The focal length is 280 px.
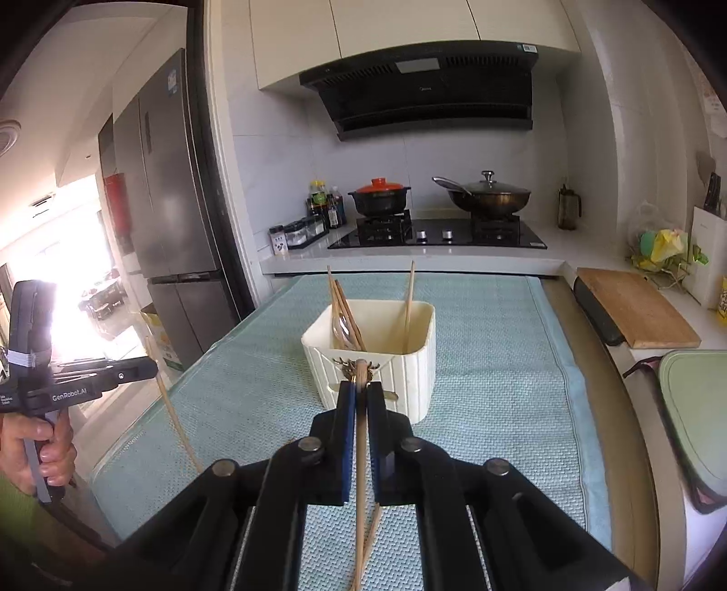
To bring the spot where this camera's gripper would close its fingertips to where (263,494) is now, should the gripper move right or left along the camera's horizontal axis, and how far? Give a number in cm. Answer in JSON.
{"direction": "left", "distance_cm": 2.5}

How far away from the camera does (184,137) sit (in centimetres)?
77.5

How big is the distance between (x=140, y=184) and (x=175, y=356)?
49.38 inches

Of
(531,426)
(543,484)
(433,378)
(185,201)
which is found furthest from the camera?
(185,201)

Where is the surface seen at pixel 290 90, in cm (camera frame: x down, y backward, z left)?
(-102.2, -94.0, 31.2)

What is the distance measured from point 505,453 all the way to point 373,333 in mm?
270

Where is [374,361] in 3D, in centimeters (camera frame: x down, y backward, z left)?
(5.3, -31.7, -1.7)

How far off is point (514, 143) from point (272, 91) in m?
1.104

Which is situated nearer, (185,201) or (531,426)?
(531,426)

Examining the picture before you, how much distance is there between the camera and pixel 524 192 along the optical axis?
0.766m

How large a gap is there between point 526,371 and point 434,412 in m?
0.174

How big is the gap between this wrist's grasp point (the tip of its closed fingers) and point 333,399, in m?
0.268

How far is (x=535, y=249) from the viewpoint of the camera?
2.379 feet

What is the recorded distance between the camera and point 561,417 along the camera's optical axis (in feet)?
0.995

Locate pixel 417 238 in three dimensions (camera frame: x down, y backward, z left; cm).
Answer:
(-26.0, -91.9, -20.1)

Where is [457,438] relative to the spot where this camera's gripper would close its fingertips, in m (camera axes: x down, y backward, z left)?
(0.126, -0.197, -0.128)

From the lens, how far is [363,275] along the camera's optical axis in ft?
2.823

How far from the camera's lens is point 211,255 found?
101.4cm

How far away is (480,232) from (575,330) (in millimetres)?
540

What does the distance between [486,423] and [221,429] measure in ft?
1.339

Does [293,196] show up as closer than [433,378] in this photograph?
No

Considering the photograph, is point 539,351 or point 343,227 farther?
point 343,227

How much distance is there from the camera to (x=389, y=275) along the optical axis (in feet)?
2.721

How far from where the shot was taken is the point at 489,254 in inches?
28.67

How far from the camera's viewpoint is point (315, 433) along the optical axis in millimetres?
89

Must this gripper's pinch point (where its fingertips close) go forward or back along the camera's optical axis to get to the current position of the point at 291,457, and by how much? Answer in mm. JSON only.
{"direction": "back", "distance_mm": 56}

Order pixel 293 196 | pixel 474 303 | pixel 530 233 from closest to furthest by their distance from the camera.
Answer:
pixel 474 303
pixel 530 233
pixel 293 196
